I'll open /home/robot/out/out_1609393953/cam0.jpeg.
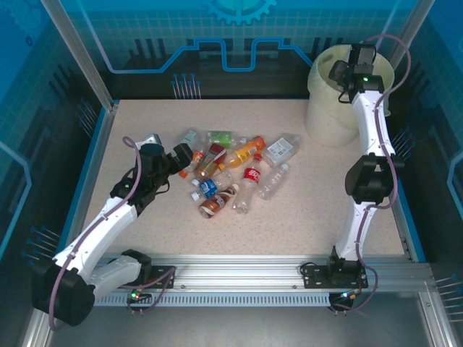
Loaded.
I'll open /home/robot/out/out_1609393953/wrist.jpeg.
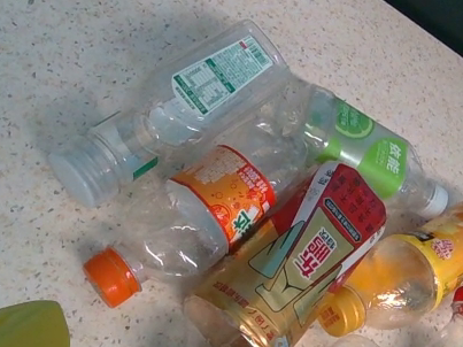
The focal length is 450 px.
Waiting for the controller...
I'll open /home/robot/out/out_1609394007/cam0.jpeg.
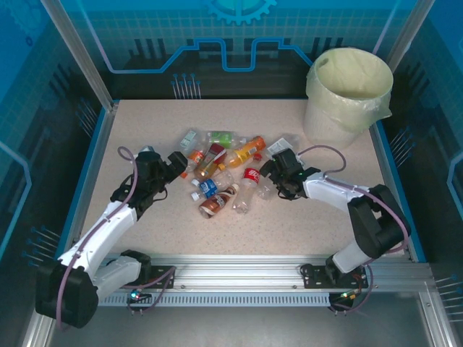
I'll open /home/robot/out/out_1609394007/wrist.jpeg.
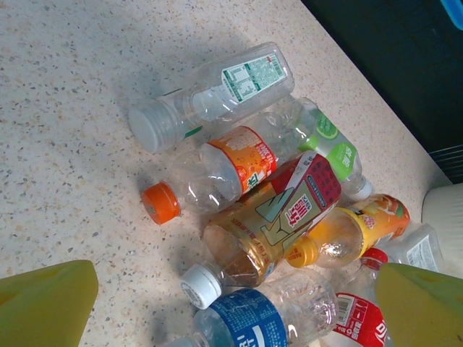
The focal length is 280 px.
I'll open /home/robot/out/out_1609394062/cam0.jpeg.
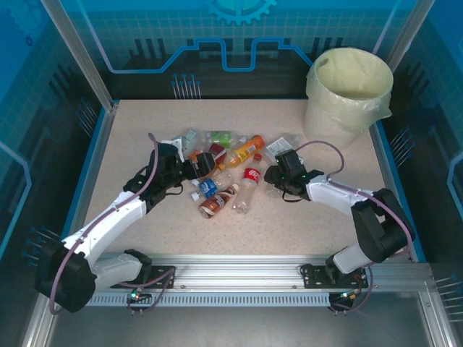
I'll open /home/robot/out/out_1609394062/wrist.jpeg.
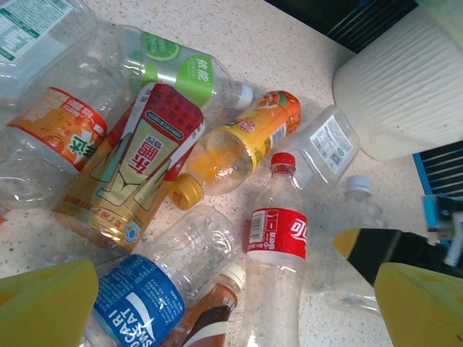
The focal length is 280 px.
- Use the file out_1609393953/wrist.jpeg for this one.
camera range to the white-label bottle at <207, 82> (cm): 27.9
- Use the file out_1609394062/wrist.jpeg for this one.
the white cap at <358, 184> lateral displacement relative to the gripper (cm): right by 20.8
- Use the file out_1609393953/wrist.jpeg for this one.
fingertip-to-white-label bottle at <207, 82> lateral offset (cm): left by 5.1
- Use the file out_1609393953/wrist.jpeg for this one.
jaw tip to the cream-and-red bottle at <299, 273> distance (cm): 16.7
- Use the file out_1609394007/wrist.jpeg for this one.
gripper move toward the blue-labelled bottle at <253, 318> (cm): right by 1.4; down by 11.5; forward by 6.7
